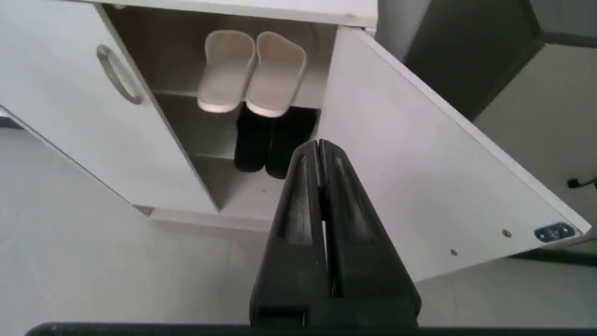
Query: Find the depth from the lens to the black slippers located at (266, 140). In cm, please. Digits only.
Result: 75.2
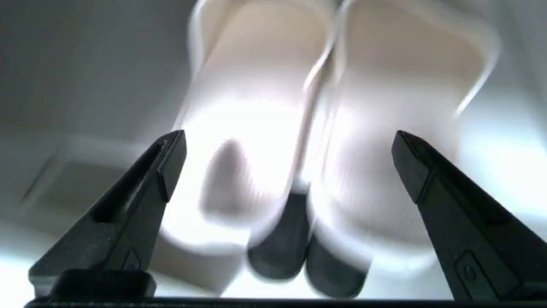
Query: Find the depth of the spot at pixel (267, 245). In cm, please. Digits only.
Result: 35.6
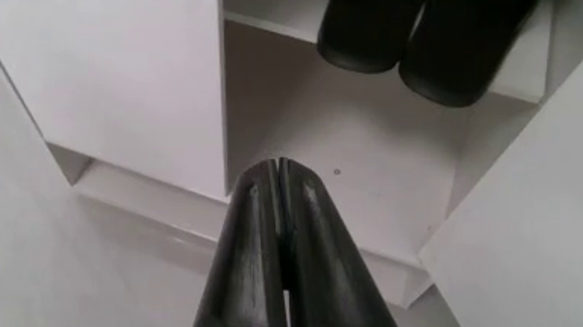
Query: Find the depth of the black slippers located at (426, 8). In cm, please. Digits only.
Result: 50.0
